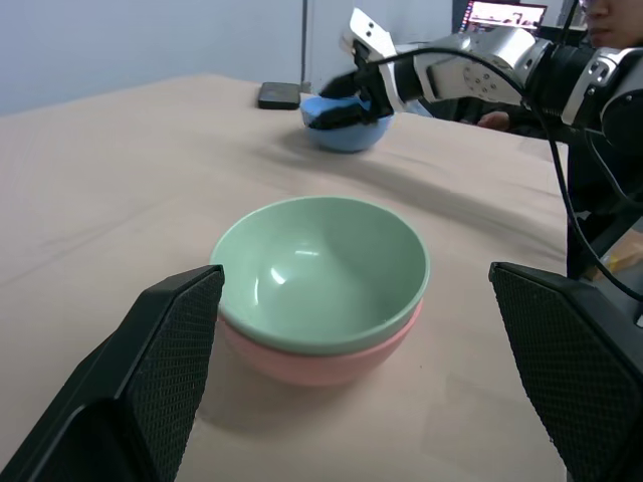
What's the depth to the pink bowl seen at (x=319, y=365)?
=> roughly 194mm
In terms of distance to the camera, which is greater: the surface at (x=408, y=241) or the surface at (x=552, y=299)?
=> the surface at (x=408, y=241)
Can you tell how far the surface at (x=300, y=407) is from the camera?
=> roughly 227mm
